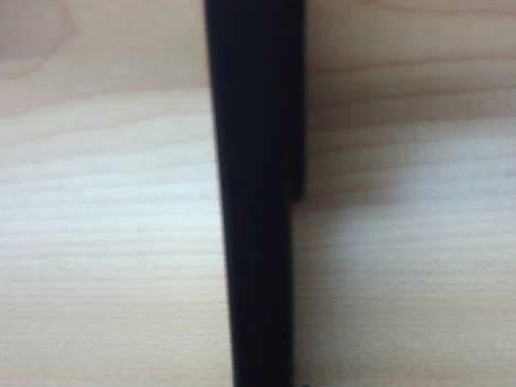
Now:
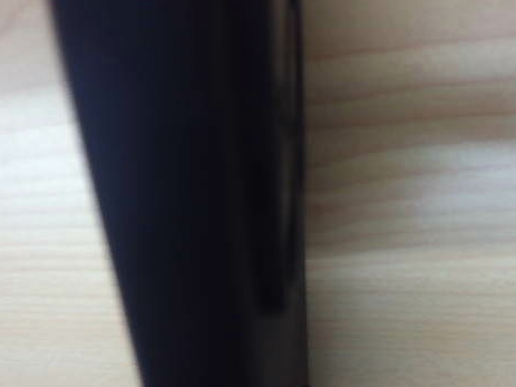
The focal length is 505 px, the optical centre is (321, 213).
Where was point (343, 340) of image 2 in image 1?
[313, 317]
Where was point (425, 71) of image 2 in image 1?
[371, 87]
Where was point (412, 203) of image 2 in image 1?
[366, 193]
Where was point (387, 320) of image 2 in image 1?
[349, 297]
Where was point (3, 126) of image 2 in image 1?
[39, 130]
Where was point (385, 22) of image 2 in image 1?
[340, 50]
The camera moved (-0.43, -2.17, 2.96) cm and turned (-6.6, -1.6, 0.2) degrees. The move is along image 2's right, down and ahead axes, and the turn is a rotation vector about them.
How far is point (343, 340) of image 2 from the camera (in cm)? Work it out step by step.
Match in image 1: (313, 317)
Lens distortion: small
Without the rotation = (313, 317) rotated by (6.6, 1.6, -0.2) degrees = (327, 258)
Disparity in y = 258 - 340 = -82 px
Pixels from centre = 258 - 213 = 45 px
Depth = (focal length × move down - pixels from centre × move ahead) / disparity = (505 × (-2.17) - 45 × 2.96) / (-82) = (-1095.85 - 133.2) / (-82) = -1229.05 / (-82) = 15.0 cm
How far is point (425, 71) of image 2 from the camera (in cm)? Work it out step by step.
Match in image 1: (371, 87)
Lens distortion: small
Without the rotation = (371, 87) rotated by (6.6, 1.6, -0.2) degrees = (387, 22)
Disparity in y = 22 - 71 = -49 px
Pixels from centre = 22 - 213 = -191 px
Depth = (focal length × move down - pixels from centre × move ahead) / disparity = (505 × (-2.17) - (-191) × 2.96) / (-49) = (-1095.85 - (-565.36)) / (-49) = -530.49 / (-49) = 10.8 cm
